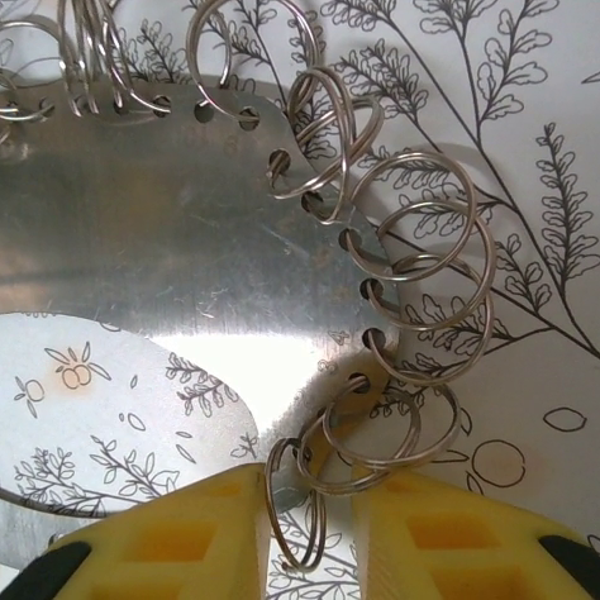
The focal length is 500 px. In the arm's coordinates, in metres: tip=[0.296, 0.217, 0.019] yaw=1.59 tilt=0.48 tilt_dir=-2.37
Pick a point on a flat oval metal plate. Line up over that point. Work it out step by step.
Flat oval metal plate: at (124, 246)
Where the gripper would land: (317, 475)
Offset right in the image ≈ -0.044 m
Offset up in the image ≈ 0.045 m
Image right, in the arm's axes = (cos(yaw), sin(yaw)) = (cos(1.59), sin(1.59)) = (-0.019, 1.000)
Image up, in the arm's axes = (-sin(yaw), cos(yaw)) = (-1.000, -0.019)
Move = offset right × image right + offset up × image up = -0.044 × (-0.019, 1.000) + 0.045 × (-1.000, -0.019) = (-0.044, -0.045) m
Target = tip + move = (0.296, 0.217) + (-0.044, -0.045) = (0.252, 0.172) m
Length of the move = √((-0.044)² + (-0.045)²) = 0.063 m
Lined up before the move (within 0.02 m)? 0.063 ≥ 0.02, so no
